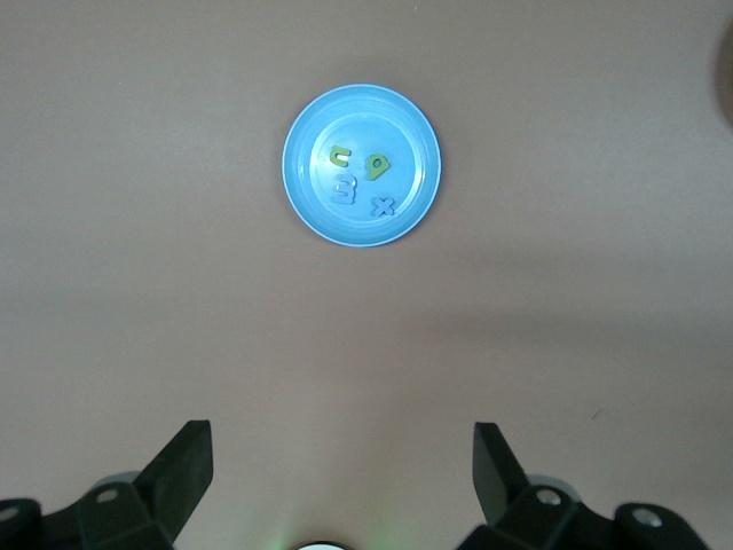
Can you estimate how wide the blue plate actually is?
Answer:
I'd say 201 mm.
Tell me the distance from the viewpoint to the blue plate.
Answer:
About 563 mm.
